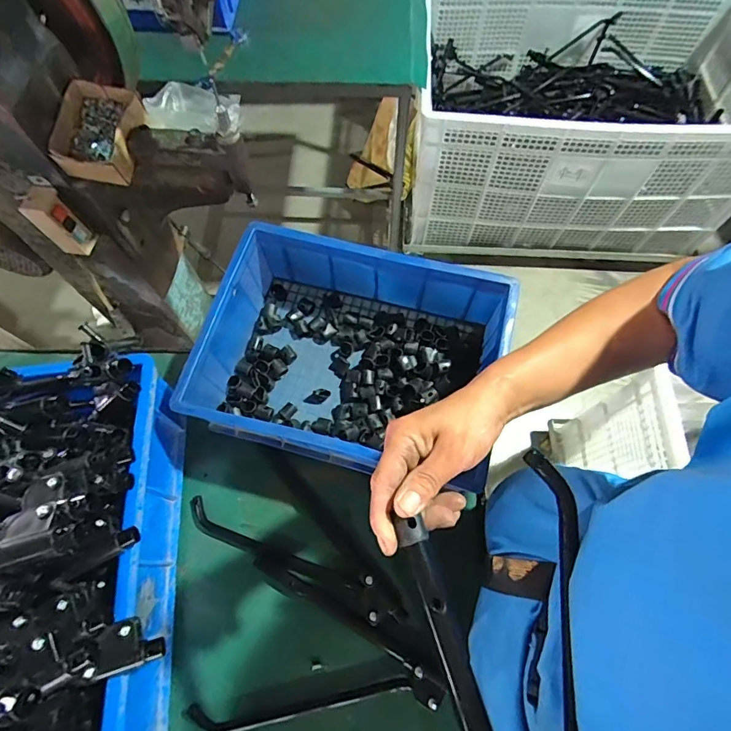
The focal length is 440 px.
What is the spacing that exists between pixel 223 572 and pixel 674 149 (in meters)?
1.417

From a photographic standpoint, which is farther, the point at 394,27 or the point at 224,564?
the point at 394,27

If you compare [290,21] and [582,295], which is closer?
[290,21]

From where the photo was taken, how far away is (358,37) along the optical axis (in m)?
1.084

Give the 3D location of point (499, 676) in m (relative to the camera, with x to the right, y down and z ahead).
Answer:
(0.114, 0.265, 0.378)

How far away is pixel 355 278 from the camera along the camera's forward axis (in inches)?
28.75

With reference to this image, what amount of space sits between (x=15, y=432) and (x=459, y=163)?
1.279 m

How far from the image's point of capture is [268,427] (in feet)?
1.845

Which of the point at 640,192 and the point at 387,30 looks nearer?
the point at 387,30

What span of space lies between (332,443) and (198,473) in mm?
266

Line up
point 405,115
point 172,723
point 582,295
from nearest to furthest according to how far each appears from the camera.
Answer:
point 172,723
point 405,115
point 582,295

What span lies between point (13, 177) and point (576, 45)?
1.737 metres

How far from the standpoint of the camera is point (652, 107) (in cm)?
149.7

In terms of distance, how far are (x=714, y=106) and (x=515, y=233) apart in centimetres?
70.0

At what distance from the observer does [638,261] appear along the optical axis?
162.6cm

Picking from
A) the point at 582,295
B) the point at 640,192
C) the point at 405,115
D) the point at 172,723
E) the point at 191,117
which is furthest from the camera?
the point at 582,295

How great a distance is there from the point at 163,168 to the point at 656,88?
1603mm

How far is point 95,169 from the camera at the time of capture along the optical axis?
0.665m

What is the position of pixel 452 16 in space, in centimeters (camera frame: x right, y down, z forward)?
(30.9, -123.8, 157.3)

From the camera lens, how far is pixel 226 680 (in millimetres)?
570

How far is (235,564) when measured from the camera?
0.631 meters

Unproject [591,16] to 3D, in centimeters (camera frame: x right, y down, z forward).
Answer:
(74.0, -114.4, 145.2)

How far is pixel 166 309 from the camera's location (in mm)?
1069
